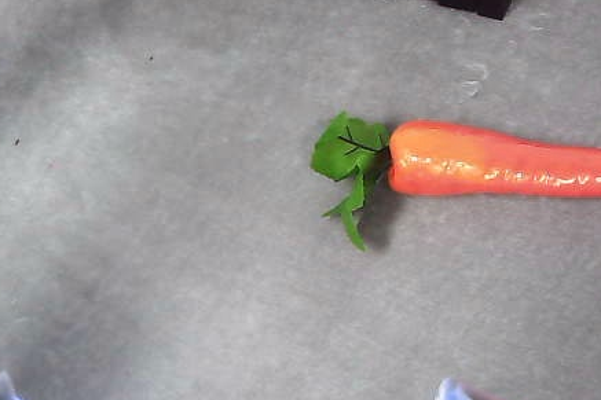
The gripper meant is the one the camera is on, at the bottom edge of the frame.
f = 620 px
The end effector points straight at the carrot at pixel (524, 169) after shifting 15.0cm right and 0.9cm up.
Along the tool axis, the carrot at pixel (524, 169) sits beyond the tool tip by 20.0cm.
